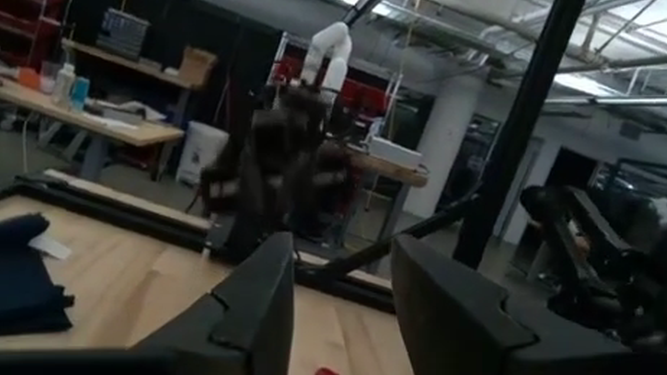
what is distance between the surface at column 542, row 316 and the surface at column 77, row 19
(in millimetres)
About 5308 millimetres apart.
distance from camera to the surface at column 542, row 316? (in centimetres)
Approximately 6.9 centimetres.
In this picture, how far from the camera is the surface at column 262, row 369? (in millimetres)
Roughly 66 millimetres.
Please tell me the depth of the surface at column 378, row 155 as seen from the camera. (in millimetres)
2831 millimetres, roughly.
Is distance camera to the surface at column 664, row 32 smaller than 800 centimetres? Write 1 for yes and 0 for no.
1
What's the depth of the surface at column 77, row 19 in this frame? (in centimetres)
439.9 centimetres from the camera.
